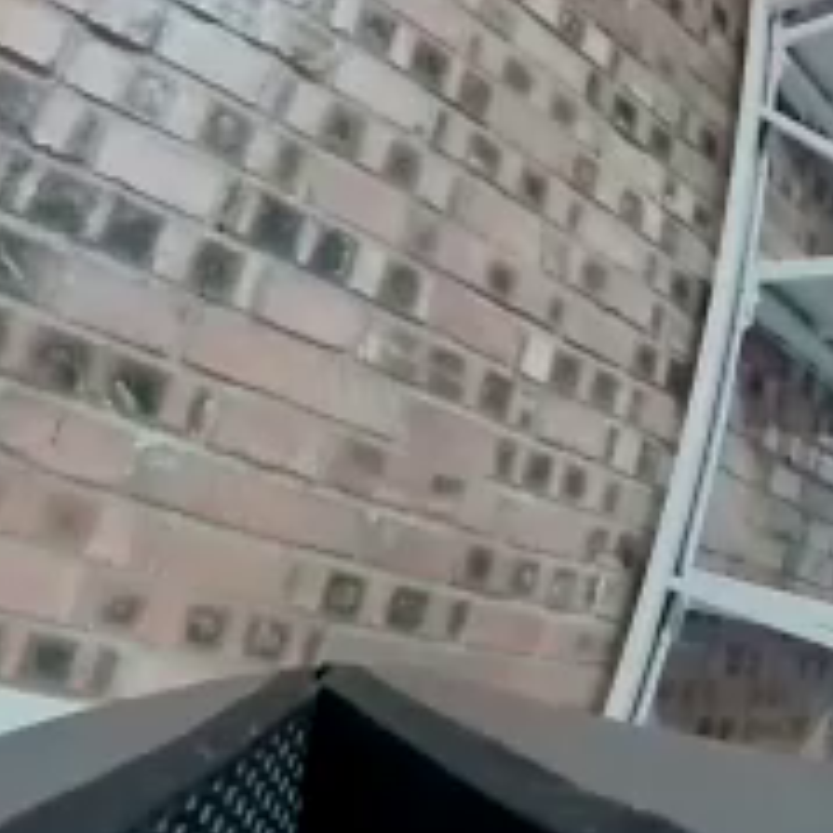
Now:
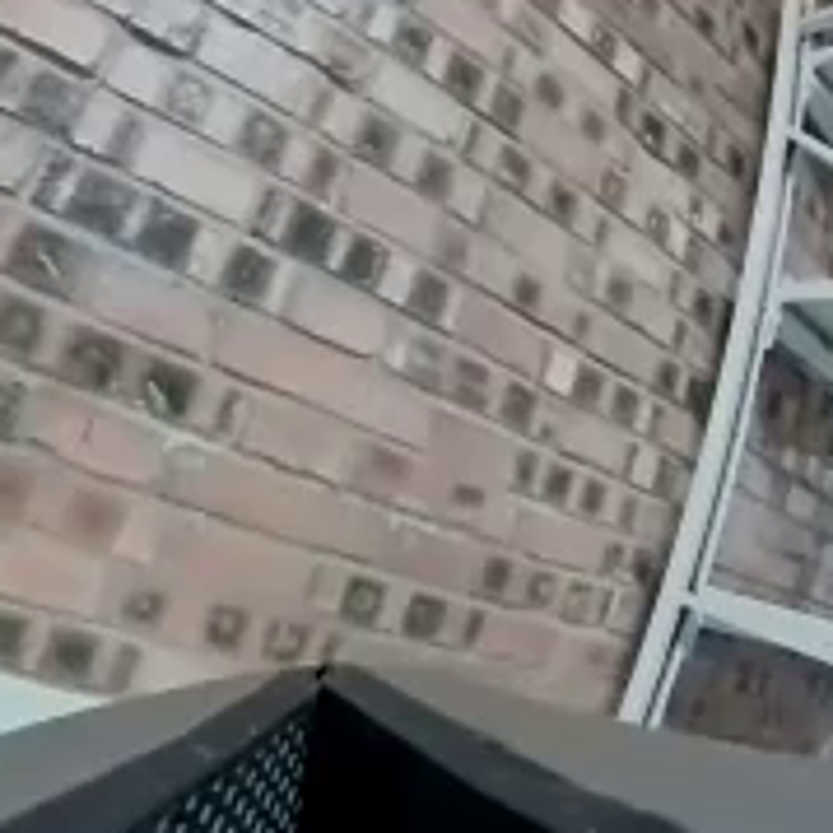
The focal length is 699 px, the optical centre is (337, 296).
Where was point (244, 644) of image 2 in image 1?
[224, 643]
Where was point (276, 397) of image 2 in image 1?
[249, 393]
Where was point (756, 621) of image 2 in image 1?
[744, 603]
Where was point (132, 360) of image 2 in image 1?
[100, 360]
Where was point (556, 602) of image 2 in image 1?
[540, 590]
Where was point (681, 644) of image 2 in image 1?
[669, 628]
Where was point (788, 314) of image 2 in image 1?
[766, 293]
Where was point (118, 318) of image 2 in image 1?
[84, 319]
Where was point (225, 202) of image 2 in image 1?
[190, 197]
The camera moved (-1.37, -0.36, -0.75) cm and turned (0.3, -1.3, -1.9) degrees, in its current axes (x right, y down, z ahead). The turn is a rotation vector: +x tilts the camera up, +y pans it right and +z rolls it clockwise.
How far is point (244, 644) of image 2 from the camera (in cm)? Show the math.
Match in image 1: (224, 643)
Lens distortion: too large to triangulate
Depth by eye ≈ 62.1 cm
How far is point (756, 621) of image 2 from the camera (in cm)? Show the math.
Match in image 1: (744, 603)
Lens distortion: too large to triangulate
Depth by eye ≈ 72.4 cm
